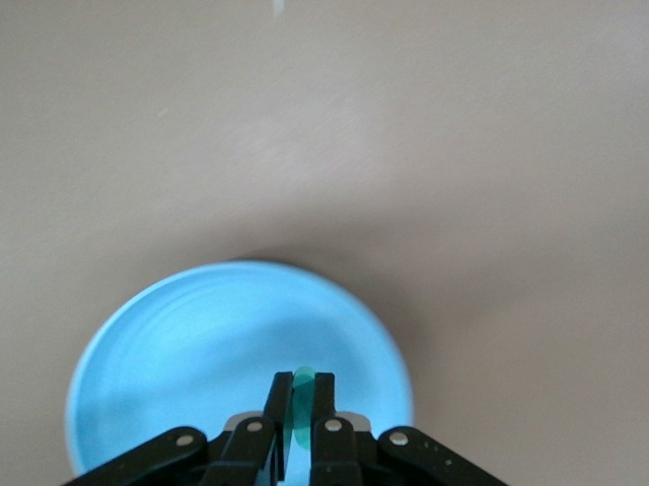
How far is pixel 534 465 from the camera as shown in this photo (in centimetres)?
27.4

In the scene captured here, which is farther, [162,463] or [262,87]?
[262,87]

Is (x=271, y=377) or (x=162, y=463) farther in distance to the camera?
(x=271, y=377)

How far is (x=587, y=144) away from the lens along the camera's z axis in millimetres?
249

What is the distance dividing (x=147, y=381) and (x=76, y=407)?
1.53 inches

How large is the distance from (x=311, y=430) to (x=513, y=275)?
188mm

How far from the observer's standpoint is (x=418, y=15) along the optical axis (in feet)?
0.76

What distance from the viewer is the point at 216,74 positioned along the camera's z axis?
227 mm

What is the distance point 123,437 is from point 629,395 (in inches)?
13.34

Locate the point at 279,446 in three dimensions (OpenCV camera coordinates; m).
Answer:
(-0.016, 0.064, 0.126)

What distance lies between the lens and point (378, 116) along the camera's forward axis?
0.778 feet

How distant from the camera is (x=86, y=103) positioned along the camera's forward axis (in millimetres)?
224

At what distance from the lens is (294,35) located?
0.23m

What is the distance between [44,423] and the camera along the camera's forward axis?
245mm

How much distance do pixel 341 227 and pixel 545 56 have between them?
6.45 inches

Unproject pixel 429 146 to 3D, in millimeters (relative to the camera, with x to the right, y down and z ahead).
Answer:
(63, -62, 242)

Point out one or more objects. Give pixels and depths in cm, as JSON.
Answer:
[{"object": "blue plate", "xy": [184, 345], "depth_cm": 23.9}]
